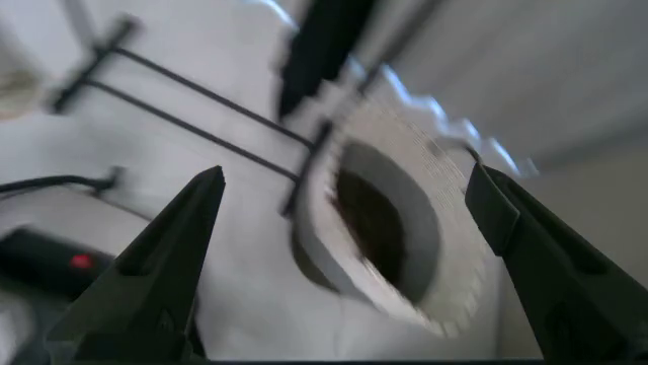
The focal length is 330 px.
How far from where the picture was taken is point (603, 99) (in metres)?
1.124

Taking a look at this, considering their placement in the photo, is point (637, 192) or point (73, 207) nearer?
point (73, 207)

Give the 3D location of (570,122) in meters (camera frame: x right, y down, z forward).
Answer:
(0.971, -0.230, 1.242)

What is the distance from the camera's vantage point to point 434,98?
1424 millimetres

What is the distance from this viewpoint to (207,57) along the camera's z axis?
1.137m

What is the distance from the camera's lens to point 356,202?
1.065 metres

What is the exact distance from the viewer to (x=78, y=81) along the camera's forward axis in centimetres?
94.2

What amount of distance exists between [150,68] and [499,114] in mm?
1326

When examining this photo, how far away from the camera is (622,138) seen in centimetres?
117.7

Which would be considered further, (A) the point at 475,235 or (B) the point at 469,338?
(B) the point at 469,338

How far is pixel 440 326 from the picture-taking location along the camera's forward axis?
63.0 cm

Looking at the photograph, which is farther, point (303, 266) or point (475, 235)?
point (303, 266)

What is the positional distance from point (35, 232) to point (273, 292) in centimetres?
59.0

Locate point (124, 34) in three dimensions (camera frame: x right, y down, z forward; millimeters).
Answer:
(-633, -474, 1044)

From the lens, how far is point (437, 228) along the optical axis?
2.828ft

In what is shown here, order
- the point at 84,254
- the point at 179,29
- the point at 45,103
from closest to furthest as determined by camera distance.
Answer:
the point at 84,254 → the point at 45,103 → the point at 179,29

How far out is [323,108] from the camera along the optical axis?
1240 mm

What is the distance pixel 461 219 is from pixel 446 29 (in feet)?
2.456

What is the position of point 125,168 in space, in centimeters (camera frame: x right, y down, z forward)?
(-56.3, -3.7, 93.6)

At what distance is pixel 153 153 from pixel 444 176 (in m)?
0.828

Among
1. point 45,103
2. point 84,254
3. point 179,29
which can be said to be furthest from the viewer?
point 179,29

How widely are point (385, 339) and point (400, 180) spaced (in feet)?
1.714

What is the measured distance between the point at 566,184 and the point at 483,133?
380 millimetres
